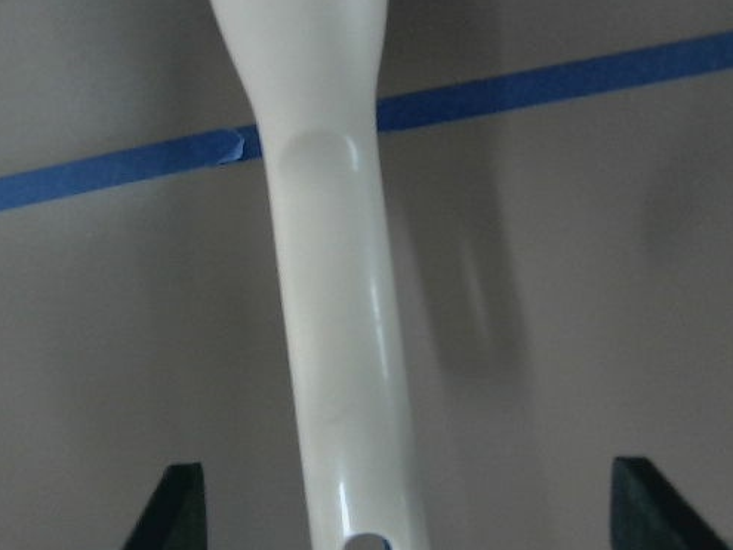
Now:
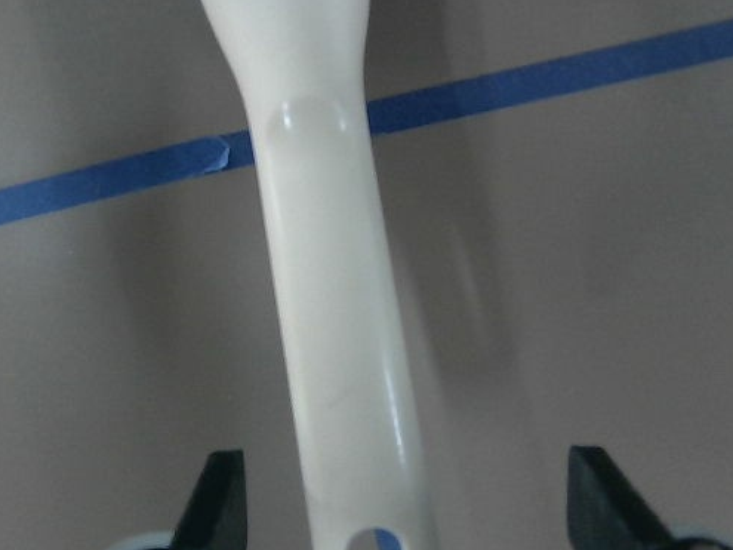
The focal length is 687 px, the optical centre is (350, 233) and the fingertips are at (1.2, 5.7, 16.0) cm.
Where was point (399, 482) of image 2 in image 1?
[394, 491]
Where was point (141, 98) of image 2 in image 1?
[159, 90]
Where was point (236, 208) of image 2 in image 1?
[250, 198]
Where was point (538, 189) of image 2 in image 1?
[547, 187]
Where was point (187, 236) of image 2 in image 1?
[202, 222]
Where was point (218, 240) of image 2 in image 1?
[231, 226]
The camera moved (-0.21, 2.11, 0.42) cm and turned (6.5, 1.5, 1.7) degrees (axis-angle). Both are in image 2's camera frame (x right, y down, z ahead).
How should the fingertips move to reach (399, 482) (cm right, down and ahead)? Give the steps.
In image 1: (394, 491)
Lens distortion: small
Without the rotation = (394, 491) rotated by (-6.5, -1.5, -1.7) degrees = (387, 583)
Shift in y = 583 - 482 = 101 px
Pixels from centre = 583 - 233 = 350 px
Depth = (focal length * move down - pixels from centre * move ahead) / shift = (687 * 2.11 - 350 * 0.42) / 101 = (1449.57 - 147) / 101 = 1302.57 / 101 = 12.9 cm
Right of the camera = (x - centre x) * depth / focal length = (399 - 350) * 12.9 / 687 = 0.9 cm
Down from the camera = (y - centre y) * depth / focal length = (482 - 233) * 12.9 / 687 = 4.7 cm
Offset = (right, down, depth) - fingertips = (0.9, 4.7, 12.9) - (1.2, 5.7, 16.0) = (-0.3, -1.0, -3.1) cm
Would the fingertips close on that exact spot? maybe
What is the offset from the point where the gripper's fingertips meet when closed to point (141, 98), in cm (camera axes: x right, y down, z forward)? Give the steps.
In image 1: (159, 90)
Lens distortion: small
Without the rotation = (159, 90) rotated by (-6.5, -1.5, -1.7) degrees = (140, 175)
Shift in y = 175 - 98 = 77 px
Pixels from centre = 175 - 233 = -58 px
Depth = (focal length * move down - pixels from centre * move ahead) / shift = (687 * 2.11 - (-58) * 0.42) / 77 = (1449.57 - (-24.36)) / 77 = 1473.93 / 77 = 19.1 cm
Right of the camera = (x - centre x) * depth / focal length = (141 - 350) * 19.1 / 687 = -5.8 cm
Down from the camera = (y - centre y) * depth / focal length = (98 - 233) * 19.1 / 687 = -3.8 cm
Offset = (right, down, depth) - fingertips = (-5.8, -3.8, 19.1) - (1.2, 5.7, 16.0) = (-7.0, -9.5, 3.1) cm
Would the fingertips close on that exact spot? no
